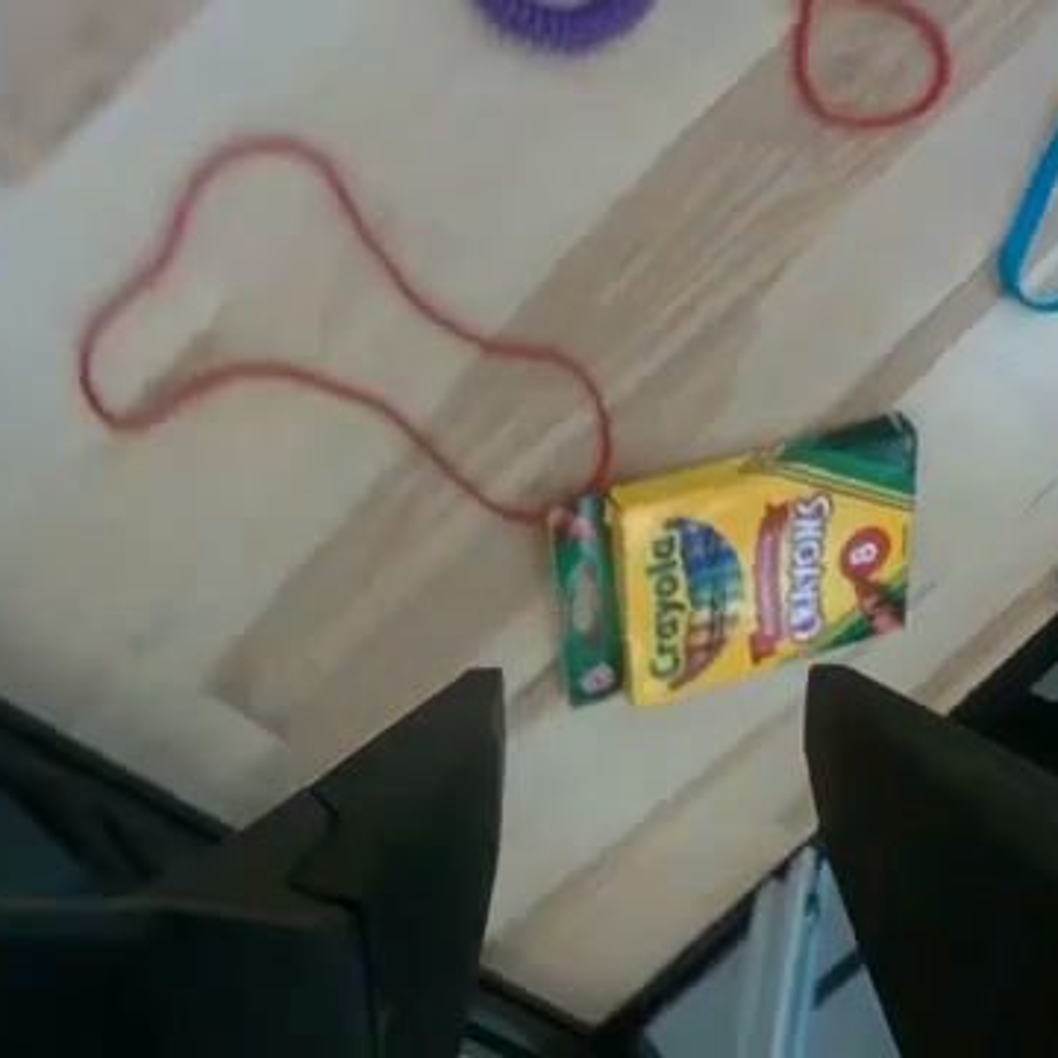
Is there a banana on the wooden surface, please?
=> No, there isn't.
What's the camera's distance to the crayon box near column 745, row 559 in cm? Roughly is fine.
=> 28
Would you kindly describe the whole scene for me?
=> A yellow and green Crayola crayon box lies on a light wooden surface with brown streaks, next to a long, thin red loop. A smaller red loop, a ridged purple object and a blue band-like object are near the top and right edges. Two dark gripper fingers reach in from the bottom of the view.
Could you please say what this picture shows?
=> It shows a wooden surface with a yellow and green box of Crayola crayons, some red loops and parts of a blue and a purple object, seen between two dark gripper fingers.
The crayon box near column 745, row 559: how long in cm? Roughly is fine.
=> 11
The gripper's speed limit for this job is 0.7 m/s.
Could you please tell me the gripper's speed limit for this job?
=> The gripper's speed limit is 0.7 m/s.
